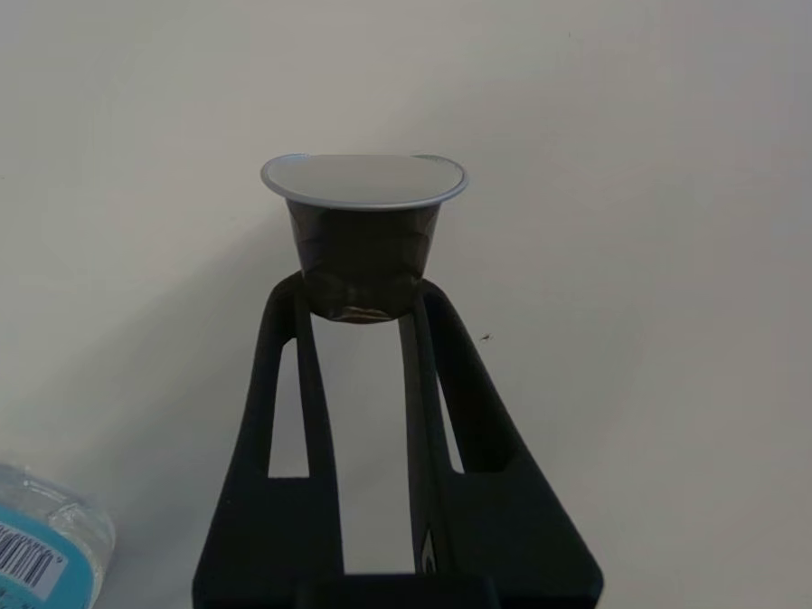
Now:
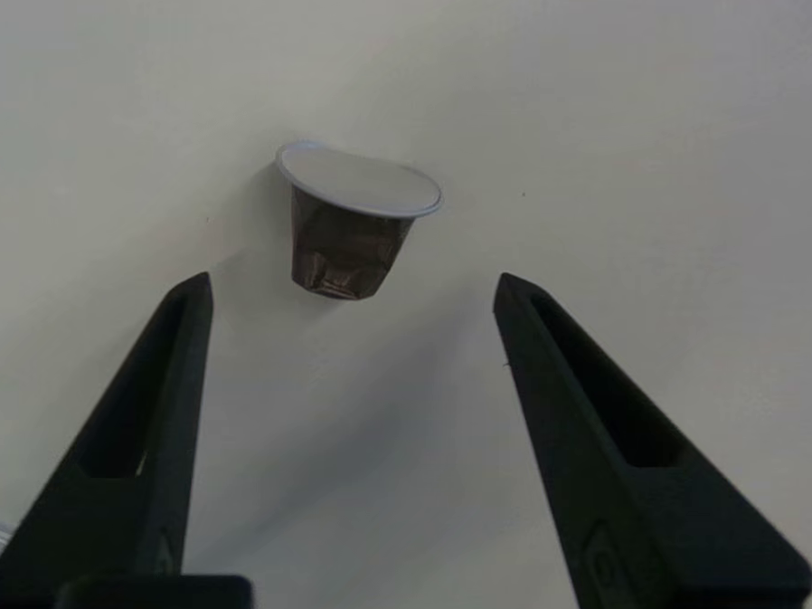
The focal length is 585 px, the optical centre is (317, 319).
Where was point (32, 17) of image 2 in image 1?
[95, 61]
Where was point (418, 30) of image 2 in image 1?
[399, 66]
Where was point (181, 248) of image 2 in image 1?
[210, 243]
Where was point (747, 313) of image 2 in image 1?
[685, 294]
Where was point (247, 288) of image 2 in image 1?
[264, 276]
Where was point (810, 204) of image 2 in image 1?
[729, 201]
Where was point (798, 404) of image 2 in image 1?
[737, 374]
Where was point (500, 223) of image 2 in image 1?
[472, 219]
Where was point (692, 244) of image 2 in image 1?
[634, 236]
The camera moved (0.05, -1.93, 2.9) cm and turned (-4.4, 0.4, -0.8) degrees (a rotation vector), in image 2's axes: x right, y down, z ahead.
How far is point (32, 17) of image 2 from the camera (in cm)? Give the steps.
In image 1: (95, 61)
Lens distortion: small
Without the rotation = (95, 61) rotated by (4.4, -0.4, 0.8) degrees = (86, 1)
Parallax in x = 86 - 32 = 54 px
Pixels from centre = 86 - 317 = -231 px
Depth = (focal length * move right - pixels from centre * move ahead) / parallax = (585 * 0.05 - (-231) * 2.9) / 54 = (29.25 - (-669.9)) / 54 = 699.15 / 54 = 12.9 cm
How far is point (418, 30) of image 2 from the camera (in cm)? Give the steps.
In image 1: (399, 66)
Lens distortion: small
Without the rotation = (399, 66) rotated by (4.4, -0.4, 0.8) degrees = (402, 12)
Parallax in y = 12 - 30 = -18 px
Pixels from centre = 12 - 319 = -307 px
Depth = (focal length * move down - pixels from centre * move ahead) / parallax = (585 * (-1.93) - (-307) * 2.9) / (-18) = (-1129.05 - (-890.3)) / (-18) = -238.75 / (-18) = 13.3 cm
